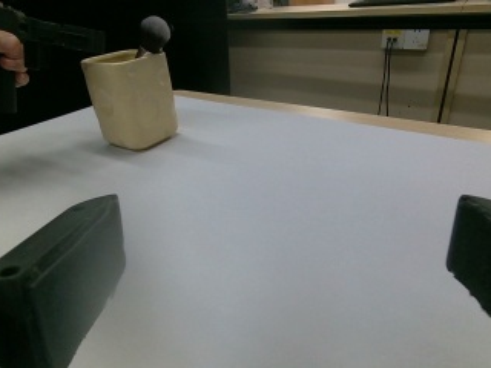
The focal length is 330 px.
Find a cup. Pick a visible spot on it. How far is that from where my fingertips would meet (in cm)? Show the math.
Where the fingertips would meet: pixel (280, 203), depth ~ 11.2 cm
Cup: pixel (129, 100), depth ~ 38.5 cm
Forward = object depth - fingertip depth = 38.5 - 11.2 = 27.3 cm
Right of the fingertips ~ -15.3 cm
Down from the fingertips ~ -10.3 cm
Total distance = sqrt(forward**2 + right**2 + down**2) = sqrt(27.3**2 + (-15.3)**2 + (-10.3)**2) = 32.9 cm
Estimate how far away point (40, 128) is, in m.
0.532
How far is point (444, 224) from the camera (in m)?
0.255
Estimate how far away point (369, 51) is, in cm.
138.8
